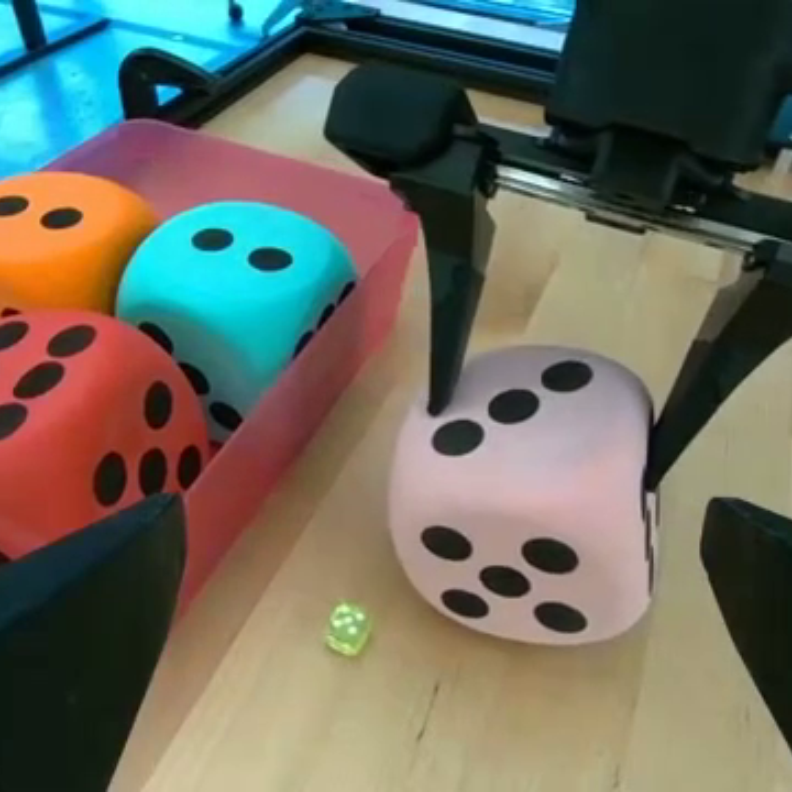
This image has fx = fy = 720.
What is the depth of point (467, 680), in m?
0.255
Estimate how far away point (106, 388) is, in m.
0.216
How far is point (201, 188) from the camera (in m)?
0.382
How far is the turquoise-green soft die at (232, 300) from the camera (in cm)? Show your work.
Physical size ~ 7.7 cm
Edges: (154, 232), (295, 354)
Size in pixels = sqrt((295 - 154)**2 + (354 - 232)**2) = 186 px
Depth = focal length * physical size / size in pixels = 720 * 7.7 / 186 = 29.8 cm
